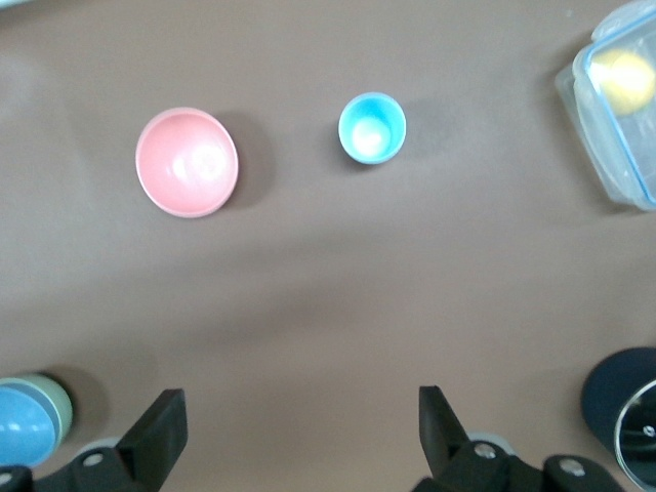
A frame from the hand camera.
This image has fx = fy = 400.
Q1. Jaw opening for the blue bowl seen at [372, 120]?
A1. About 8.2cm, judging by the image.

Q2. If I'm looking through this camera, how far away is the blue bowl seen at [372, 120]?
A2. 52.3cm.

